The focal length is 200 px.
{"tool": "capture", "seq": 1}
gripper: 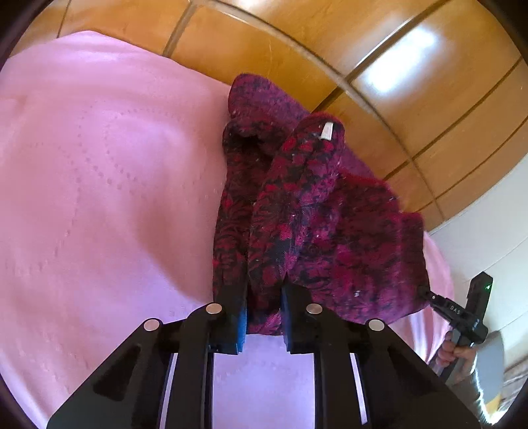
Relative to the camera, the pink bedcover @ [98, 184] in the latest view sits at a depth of 12.2 centimeters.
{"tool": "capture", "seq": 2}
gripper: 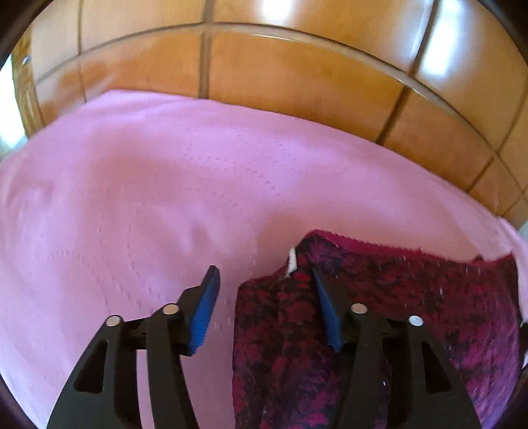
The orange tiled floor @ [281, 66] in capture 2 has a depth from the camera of 27.4 centimeters.
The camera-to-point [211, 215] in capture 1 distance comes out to 17.6 centimeters.
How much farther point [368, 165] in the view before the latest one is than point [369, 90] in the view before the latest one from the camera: 22.3 centimeters.
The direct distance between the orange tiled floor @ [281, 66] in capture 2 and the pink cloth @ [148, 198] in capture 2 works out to 29.8 centimeters.
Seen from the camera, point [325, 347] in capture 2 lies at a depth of 8.1 centimeters.
